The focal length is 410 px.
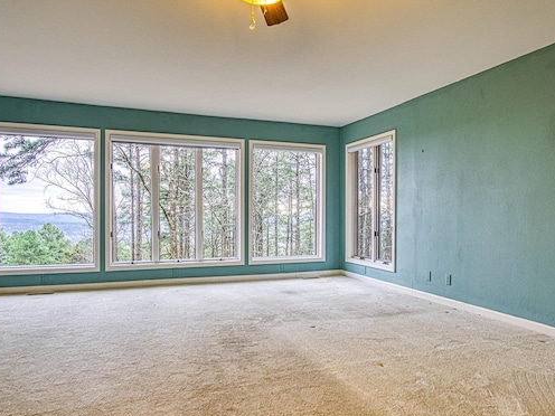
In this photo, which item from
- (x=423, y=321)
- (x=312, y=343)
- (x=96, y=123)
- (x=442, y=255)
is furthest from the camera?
(x=96, y=123)

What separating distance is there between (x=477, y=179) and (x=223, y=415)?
11.6ft

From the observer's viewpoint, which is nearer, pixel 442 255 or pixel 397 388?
pixel 397 388

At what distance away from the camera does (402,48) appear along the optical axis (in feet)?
12.0

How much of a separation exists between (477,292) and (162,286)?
4077 mm

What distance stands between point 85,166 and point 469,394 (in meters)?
5.42

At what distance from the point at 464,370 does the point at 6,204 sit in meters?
5.74

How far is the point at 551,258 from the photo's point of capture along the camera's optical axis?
11.4 feet

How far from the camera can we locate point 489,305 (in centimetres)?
408

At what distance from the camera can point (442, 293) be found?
471 cm

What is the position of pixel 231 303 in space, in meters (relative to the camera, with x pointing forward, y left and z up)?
(4.74, 0.53, -1.11)

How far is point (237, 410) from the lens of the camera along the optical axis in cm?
216

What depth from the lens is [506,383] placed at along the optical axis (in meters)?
2.46

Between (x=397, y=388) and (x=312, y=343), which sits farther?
(x=312, y=343)

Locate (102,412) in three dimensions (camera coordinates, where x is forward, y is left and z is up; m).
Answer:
(2.18, 0.92, -1.08)

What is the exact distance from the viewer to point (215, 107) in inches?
230

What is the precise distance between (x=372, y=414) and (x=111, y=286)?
4.58 m

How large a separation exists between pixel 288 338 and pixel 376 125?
3.77 metres

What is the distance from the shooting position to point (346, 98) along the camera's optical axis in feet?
17.3

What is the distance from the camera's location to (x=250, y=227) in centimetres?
647

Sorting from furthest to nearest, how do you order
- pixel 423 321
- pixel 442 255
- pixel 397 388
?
pixel 442 255 > pixel 423 321 > pixel 397 388

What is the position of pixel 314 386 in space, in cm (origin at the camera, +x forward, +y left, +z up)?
(246, -23, -108)

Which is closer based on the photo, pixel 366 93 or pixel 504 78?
pixel 504 78
